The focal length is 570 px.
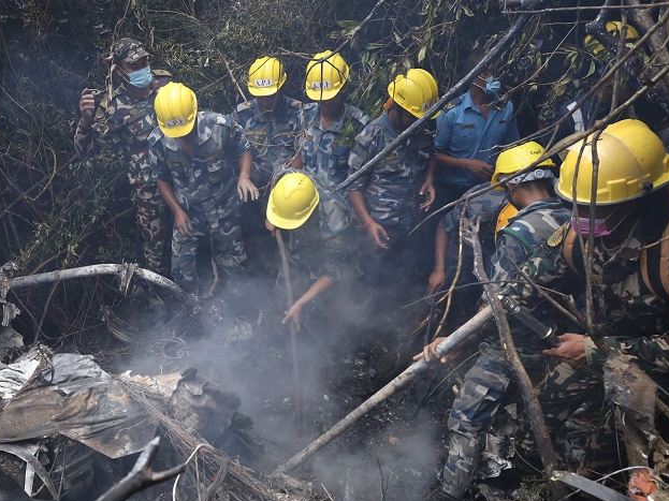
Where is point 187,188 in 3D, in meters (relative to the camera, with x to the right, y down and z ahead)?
(-1.51, -0.62, 5.65)

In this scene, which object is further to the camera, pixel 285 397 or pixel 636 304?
pixel 285 397

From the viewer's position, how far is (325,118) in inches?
217

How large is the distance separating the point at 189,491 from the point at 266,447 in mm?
1280

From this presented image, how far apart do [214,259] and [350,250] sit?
1478mm

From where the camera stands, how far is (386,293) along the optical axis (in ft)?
19.5

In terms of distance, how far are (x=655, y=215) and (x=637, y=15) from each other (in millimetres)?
1063

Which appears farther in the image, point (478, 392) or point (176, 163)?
point (176, 163)

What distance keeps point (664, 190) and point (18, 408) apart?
408 cm

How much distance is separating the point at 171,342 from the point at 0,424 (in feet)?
6.85

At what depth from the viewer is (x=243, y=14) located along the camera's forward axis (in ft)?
20.7

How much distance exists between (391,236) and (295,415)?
6.29ft

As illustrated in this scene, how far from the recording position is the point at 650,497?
2.30m

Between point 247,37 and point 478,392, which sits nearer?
point 478,392

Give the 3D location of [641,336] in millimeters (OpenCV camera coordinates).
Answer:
(1741, 512, 3660)

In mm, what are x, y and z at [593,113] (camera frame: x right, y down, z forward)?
(1741, -941, 4387)

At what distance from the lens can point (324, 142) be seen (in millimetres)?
5586

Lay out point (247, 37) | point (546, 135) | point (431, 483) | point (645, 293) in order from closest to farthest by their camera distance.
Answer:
1. point (645, 293)
2. point (431, 483)
3. point (546, 135)
4. point (247, 37)

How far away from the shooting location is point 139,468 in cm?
124

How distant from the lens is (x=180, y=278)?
19.2 feet

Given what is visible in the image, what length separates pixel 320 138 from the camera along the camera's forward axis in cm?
560

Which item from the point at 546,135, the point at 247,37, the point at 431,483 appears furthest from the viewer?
the point at 247,37

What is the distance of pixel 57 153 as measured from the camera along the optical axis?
568 centimetres
